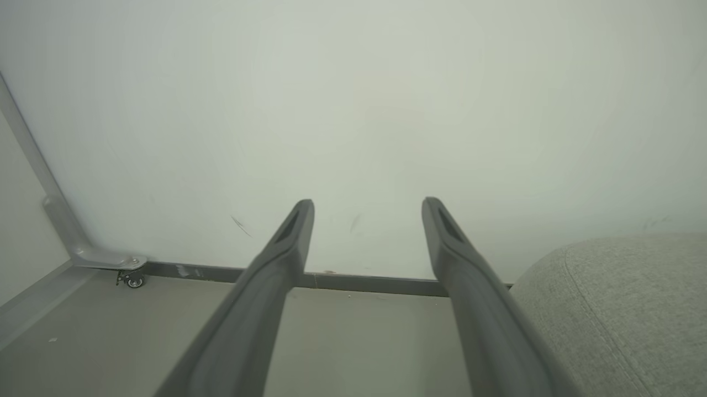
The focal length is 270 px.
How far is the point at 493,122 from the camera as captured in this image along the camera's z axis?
43.7 centimetres

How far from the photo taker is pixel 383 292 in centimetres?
66.5

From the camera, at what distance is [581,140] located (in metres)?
0.428

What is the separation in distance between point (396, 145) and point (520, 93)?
7.82 inches

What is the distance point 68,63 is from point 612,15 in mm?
913

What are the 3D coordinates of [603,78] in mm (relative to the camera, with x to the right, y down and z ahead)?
(352, -200, 381)

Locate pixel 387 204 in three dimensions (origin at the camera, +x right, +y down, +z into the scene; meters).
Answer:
(0.062, -0.029, 0.543)

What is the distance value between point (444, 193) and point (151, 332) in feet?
2.270

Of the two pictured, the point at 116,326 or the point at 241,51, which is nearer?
the point at 241,51

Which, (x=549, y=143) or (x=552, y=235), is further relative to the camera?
(x=552, y=235)

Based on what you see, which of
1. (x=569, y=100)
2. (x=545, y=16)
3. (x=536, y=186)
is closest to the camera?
(x=545, y=16)

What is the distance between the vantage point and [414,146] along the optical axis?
0.477 meters

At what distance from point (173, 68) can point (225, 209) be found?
28.3cm

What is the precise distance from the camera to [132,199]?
2.104 ft

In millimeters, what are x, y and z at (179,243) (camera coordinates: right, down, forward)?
(-448, 63, 690)

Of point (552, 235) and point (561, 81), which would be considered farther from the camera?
point (552, 235)

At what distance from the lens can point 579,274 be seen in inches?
9.38

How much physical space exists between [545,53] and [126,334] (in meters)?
0.941

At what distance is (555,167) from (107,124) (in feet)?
2.839

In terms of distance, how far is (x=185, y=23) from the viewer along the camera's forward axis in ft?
1.441

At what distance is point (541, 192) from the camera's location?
481 millimetres

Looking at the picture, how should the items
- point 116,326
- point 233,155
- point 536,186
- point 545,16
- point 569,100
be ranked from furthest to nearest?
point 116,326 > point 233,155 > point 536,186 > point 569,100 > point 545,16

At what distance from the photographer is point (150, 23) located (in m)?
0.447
